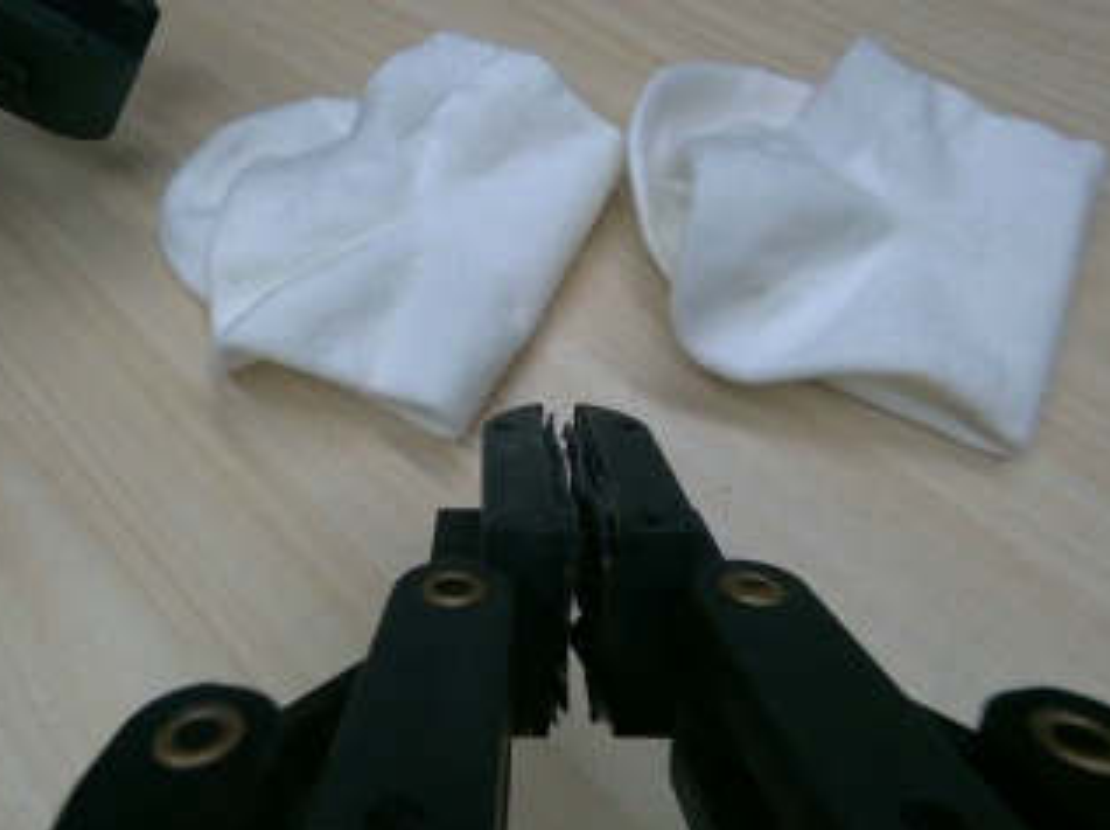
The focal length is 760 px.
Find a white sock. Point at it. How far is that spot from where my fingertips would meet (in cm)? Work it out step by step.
Where the fingertips would meet: pixel (552, 464), depth ≈ 11.2 cm
White sock: pixel (863, 211), depth ≈ 15.3 cm
Forward = object depth − fingertip depth = 15.3 − 11.2 = 4.1 cm
Right of the fingertips ≈ 6.6 cm
Down from the fingertips ≈ -4.8 cm
Distance = √(forward² + right² + down²) = √(4.1² + 6.6² + (-4.8)²) = 9.1 cm
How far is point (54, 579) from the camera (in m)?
0.143
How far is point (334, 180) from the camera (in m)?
0.164
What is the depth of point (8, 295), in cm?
17.9
